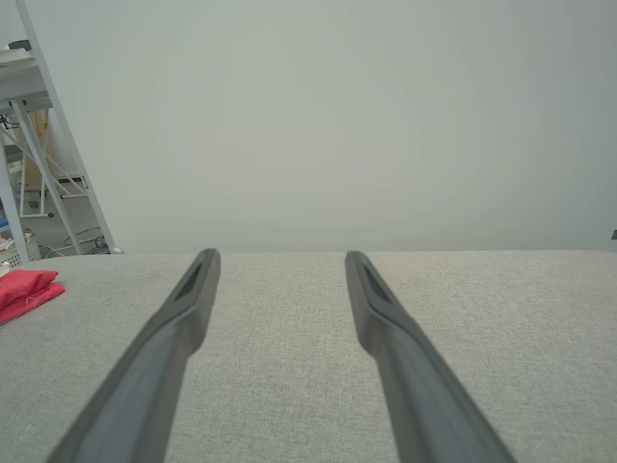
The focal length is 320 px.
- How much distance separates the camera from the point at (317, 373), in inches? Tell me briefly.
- In this image, the depth of the point at (317, 373) is roughly 10.6 in.
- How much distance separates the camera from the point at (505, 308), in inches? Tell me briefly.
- In this image, the depth of the point at (505, 308) is roughly 13.2 in.
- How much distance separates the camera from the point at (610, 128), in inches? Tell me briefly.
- In this image, the depth of the point at (610, 128) is roughly 21.2 in.
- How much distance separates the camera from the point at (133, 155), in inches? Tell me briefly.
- In this image, the depth of the point at (133, 155) is roughly 27.5 in.
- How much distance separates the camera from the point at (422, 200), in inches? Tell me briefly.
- In this image, the depth of the point at (422, 200) is roughly 25.2 in.
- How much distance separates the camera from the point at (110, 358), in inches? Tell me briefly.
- In this image, the depth of the point at (110, 358) is roughly 11.6 in.
